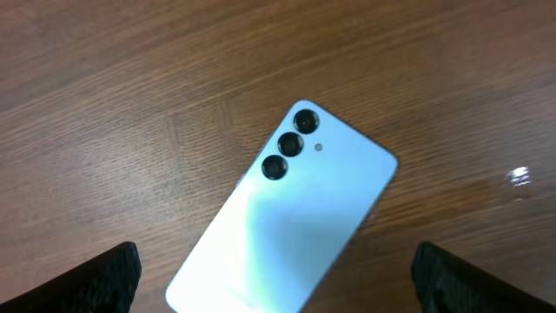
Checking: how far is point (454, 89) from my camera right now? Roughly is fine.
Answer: The scene depth at point (454, 89) is 0.17 m.
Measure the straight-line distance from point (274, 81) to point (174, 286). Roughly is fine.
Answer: Point (274, 81) and point (174, 286) sit about 0.14 m from each other.
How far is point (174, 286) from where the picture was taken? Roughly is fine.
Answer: The camera sees point (174, 286) at a depth of 0.17 m.
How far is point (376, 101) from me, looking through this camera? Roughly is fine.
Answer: Measured from the camera, point (376, 101) is 0.17 m away.
